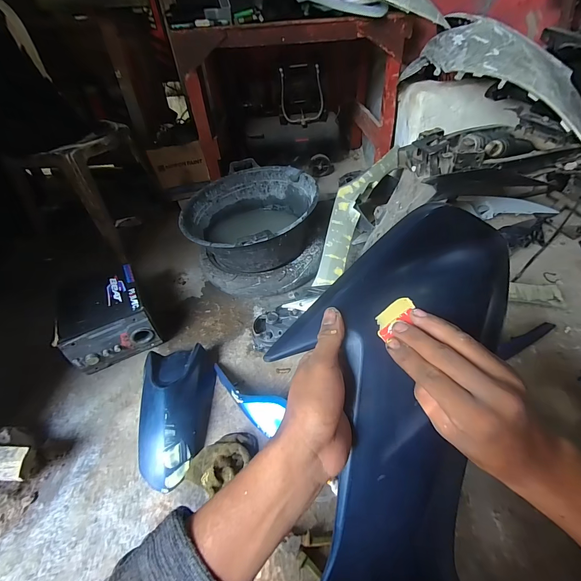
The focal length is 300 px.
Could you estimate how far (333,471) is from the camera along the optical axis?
0.23m

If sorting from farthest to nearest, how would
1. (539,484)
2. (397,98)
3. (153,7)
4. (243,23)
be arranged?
(153,7) → (397,98) → (243,23) → (539,484)

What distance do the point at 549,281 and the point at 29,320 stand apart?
2.01m

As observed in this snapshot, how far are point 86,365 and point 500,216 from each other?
1.49 metres

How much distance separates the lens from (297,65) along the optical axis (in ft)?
4.45

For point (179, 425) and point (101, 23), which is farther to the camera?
point (101, 23)

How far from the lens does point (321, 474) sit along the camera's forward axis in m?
0.23

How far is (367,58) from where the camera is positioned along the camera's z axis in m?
1.40

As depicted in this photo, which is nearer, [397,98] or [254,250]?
[254,250]

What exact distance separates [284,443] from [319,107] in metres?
1.59

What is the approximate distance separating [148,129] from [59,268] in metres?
0.79

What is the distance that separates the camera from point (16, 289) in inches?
50.35

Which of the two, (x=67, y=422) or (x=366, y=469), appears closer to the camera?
(x=366, y=469)

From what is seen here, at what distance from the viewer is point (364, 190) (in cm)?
105.1

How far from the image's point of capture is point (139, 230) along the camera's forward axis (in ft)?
4.15

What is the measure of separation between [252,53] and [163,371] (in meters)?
1.39

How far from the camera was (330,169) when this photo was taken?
1.64 metres

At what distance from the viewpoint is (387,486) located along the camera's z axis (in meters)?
0.27

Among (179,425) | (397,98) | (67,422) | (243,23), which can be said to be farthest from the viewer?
(397,98)

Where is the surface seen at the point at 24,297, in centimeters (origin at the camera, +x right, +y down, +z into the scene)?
(-113.0, 2.9, 130.8)

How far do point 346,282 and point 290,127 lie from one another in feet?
4.70

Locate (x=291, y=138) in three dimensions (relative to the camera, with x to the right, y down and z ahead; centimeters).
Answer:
(0.6, -77.0, 150.7)

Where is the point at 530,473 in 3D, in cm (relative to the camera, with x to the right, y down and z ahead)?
(17.9, 13.6, 22.6)
